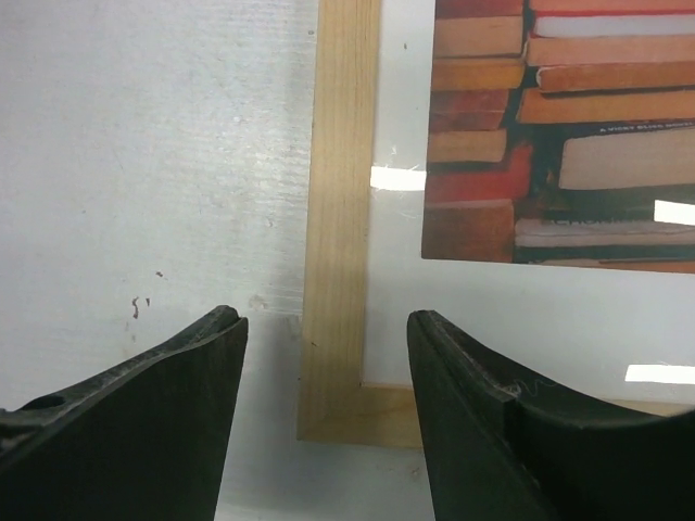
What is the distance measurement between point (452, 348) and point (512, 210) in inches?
3.27

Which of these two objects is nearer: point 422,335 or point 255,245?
point 422,335

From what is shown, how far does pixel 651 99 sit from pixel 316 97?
121 mm

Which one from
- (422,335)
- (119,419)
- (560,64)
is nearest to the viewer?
(119,419)

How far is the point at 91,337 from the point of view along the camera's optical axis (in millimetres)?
182

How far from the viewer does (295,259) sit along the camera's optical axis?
7.06 inches

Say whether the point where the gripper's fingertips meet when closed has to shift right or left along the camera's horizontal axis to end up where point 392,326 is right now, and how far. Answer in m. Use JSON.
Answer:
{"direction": "right", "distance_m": 0.024}

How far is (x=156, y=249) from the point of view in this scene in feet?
0.592

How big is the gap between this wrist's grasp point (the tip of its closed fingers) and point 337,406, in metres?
0.041

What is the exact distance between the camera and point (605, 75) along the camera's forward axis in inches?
6.69

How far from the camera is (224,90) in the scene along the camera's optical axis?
179mm

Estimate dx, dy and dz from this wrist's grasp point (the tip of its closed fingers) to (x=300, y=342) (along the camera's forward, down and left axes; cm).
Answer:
(3.2, 1.3, 1.1)

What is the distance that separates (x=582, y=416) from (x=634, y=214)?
0.133 metres

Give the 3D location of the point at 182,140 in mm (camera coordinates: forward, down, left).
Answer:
(179, -46, 64)

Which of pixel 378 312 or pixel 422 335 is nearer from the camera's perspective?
pixel 422 335

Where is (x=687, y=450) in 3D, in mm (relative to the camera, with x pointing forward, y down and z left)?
(40, 16, -29)

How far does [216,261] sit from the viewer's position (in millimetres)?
180

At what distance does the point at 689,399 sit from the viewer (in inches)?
6.85

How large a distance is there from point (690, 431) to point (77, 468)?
0.206 ft

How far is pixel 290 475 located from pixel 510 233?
12.3 cm

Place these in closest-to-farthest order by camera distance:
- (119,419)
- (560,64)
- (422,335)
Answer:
1. (119,419)
2. (422,335)
3. (560,64)

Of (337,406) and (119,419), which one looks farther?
(337,406)

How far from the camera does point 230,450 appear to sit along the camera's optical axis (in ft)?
0.594

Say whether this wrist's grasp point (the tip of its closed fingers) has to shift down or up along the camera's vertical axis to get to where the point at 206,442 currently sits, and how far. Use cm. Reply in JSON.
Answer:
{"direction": "down", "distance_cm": 2.3}

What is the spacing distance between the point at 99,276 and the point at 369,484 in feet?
0.434

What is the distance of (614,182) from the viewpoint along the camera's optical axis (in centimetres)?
17.2

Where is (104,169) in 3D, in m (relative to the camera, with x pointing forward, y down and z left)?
(0.180, -0.035, 0.095)
